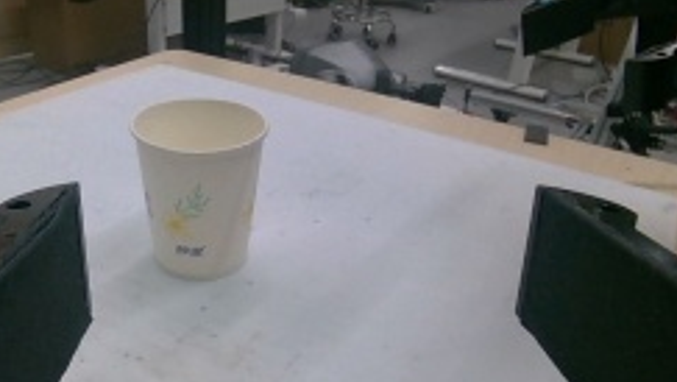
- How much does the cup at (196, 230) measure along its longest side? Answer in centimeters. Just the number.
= 10.0
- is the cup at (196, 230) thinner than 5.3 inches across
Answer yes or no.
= yes
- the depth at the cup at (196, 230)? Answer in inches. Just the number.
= 12.1
